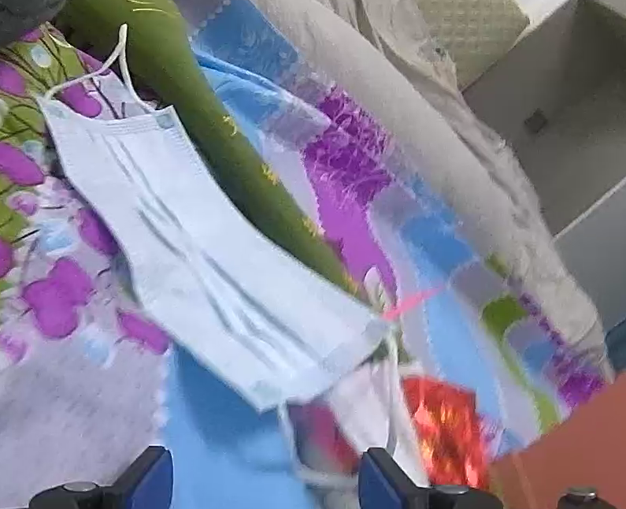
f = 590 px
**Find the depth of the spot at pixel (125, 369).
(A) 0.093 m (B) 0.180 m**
(B) 0.180 m

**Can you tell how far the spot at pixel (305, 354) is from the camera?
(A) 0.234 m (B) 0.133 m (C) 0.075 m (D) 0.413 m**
(A) 0.234 m

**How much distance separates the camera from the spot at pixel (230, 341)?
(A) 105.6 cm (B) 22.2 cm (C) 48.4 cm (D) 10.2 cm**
(B) 22.2 cm

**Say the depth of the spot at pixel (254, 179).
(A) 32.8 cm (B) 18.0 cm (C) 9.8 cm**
(A) 32.8 cm

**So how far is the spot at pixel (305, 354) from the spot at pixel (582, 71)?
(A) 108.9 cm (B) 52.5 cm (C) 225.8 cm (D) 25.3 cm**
(C) 225.8 cm

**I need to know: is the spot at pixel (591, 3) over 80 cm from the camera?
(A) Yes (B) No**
(A) Yes

